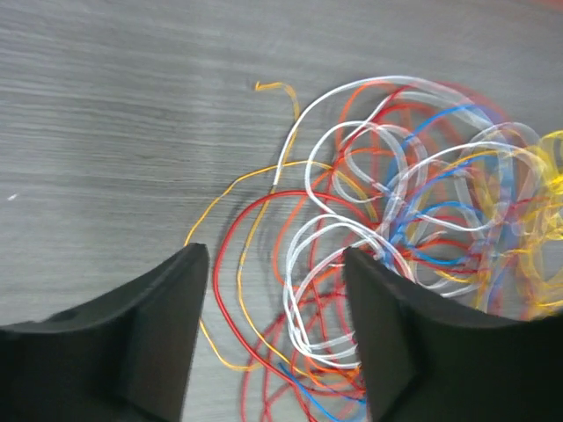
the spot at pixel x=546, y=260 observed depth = 32.7 cm.
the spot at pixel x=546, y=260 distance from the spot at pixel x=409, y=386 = 32.9 cm.
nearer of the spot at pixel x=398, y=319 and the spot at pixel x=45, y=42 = The spot at pixel x=398, y=319.
